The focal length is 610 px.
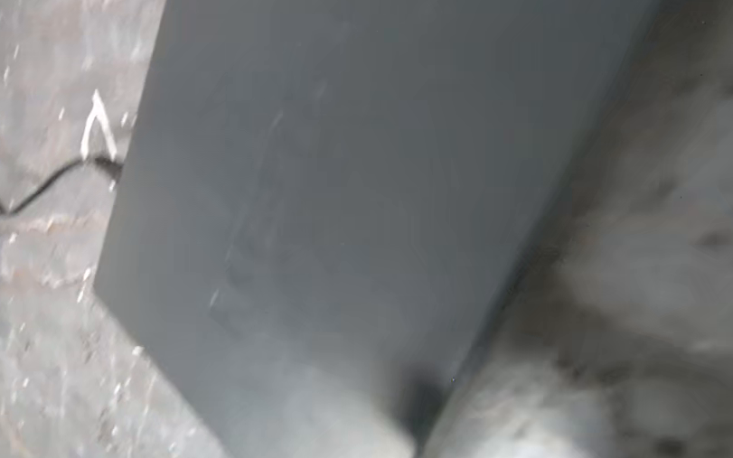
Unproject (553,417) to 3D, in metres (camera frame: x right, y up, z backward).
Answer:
(0.033, -0.033, -0.123)

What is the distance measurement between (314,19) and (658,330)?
80 millimetres

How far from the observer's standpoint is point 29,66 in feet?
0.761

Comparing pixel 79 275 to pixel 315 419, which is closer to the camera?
pixel 315 419

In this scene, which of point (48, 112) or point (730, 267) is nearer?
point (730, 267)

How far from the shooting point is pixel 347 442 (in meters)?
0.119

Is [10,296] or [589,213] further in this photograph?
[10,296]

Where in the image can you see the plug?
(109,163)

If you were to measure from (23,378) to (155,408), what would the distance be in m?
0.096

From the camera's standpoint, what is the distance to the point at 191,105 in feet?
0.465

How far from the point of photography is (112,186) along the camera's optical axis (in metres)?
0.201

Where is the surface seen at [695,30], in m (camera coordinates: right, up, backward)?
(0.051, 0.030, -0.109)

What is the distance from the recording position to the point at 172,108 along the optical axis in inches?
5.72

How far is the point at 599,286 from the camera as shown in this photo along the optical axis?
0.118 m

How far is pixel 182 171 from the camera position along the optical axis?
0.472 ft

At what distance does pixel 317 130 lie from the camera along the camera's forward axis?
122 mm

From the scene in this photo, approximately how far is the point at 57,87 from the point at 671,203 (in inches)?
8.15

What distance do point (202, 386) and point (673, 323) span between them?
95 millimetres
